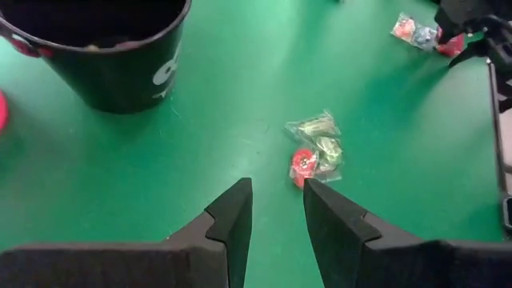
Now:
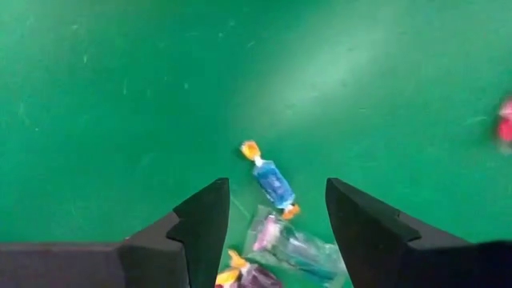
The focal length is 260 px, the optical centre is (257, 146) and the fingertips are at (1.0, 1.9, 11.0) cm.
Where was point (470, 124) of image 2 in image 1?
[278, 188]
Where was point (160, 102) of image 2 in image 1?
out of view
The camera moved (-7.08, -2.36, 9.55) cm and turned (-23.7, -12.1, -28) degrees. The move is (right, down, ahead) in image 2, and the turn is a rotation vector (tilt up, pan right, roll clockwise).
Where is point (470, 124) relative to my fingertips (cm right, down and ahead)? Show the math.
Match in image 1: (278, 188)
Lens distortion: small
Corrected for the turn = (278, 188) rotated by (23.7, 12.1, 28) degrees = (337, 102)
Parallax in x = 337 - 470 = -133 px
Pixels from centre = 337 - 257 = 80 px
Depth = (focal length × move right - pixels from centre × move ahead) / parallax = (260 × (-7.08) - 80 × 9.55) / (-133) = (-1840.8 - 764) / (-133) = -2604.8 / (-133) = 19.6 cm
Right of the camera ≈ 16.3 cm
Down from the camera ≈ -1.7 cm
Offset = (right, down, depth) - fingertips = (16.3, -1.7, 19.6) - (1.0, 1.9, 11.0) = (15.3, -3.6, 8.6) cm
Would closing now pinch that exact spot? no
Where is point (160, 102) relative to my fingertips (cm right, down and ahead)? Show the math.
Match in image 1: out of view, so can't triangulate
Depth ≈ 16.4 cm
Right of the camera = (x - centre x) × depth / focal length = (160 - 257) × 16.4 / 260 = -6.1 cm
Down from the camera = (y - centre y) × depth / focal length = (102 - 146) × 16.4 / 260 = -2.8 cm
Offset = (right, down, depth) - fingertips = (-6.1, -2.8, 16.4) - (1.0, 1.9, 11.0) = (-7.1, -4.7, 5.4) cm
Would closing now pinch that exact spot? no
